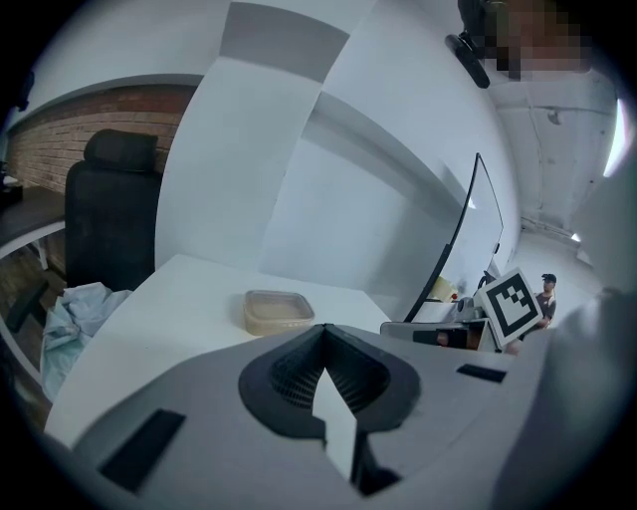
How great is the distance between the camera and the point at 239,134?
357mm

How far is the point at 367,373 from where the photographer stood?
5.9cm

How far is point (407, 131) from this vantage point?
52.3cm

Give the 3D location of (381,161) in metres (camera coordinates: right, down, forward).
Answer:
(0.329, -0.482, 0.698)

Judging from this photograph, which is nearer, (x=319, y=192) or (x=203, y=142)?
(x=203, y=142)

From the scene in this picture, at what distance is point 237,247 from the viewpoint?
471 mm

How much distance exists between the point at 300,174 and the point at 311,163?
7.1 centimetres

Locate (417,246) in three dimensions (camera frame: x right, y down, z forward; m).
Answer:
(0.708, -0.042, 0.981)

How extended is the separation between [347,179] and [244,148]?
1.573ft

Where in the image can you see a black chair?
[109, 209]

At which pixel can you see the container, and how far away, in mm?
(278, 311), 308 mm

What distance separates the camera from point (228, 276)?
426 mm

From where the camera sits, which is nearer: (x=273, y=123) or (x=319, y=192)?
(x=273, y=123)

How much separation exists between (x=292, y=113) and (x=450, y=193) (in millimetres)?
983

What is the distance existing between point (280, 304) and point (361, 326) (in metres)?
0.275

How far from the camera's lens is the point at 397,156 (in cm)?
67.4

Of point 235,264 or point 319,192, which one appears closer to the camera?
point 235,264

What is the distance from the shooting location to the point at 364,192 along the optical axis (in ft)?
2.399

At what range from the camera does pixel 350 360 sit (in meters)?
0.070
